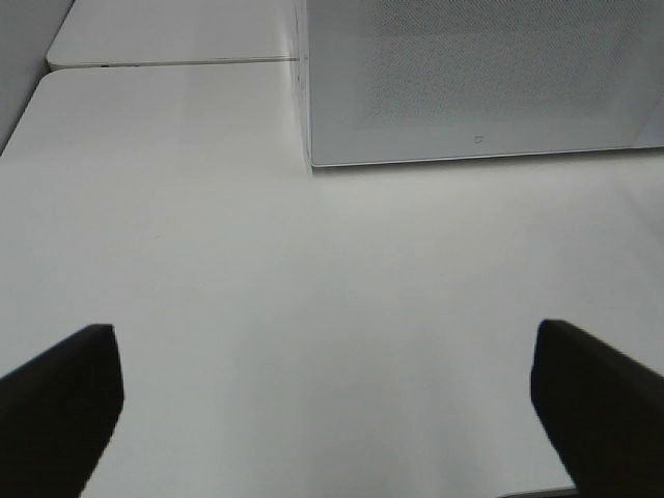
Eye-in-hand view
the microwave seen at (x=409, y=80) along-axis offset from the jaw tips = 34.3 cm
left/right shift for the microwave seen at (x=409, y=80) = right by 7.1 cm
